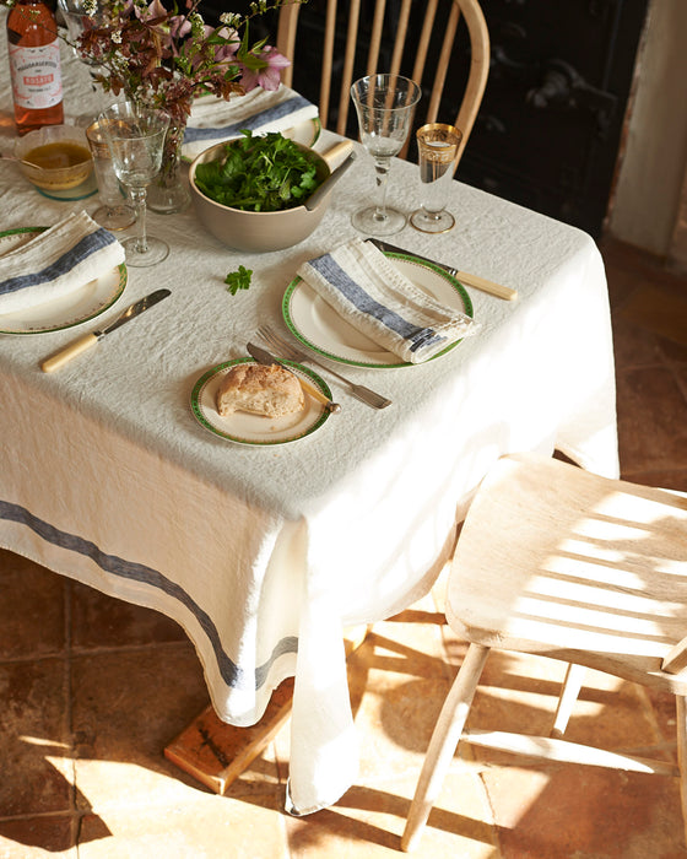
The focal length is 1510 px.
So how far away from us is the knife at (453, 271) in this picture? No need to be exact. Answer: Approx. 75 inches
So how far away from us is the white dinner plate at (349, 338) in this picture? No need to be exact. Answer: Approx. 72 inches
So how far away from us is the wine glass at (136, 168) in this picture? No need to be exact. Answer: Approx. 72 inches
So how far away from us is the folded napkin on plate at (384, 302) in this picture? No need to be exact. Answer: Approx. 72 inches
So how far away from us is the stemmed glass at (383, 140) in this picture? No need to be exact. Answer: Approx. 77 inches
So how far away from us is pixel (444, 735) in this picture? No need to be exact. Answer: Approx. 74 inches
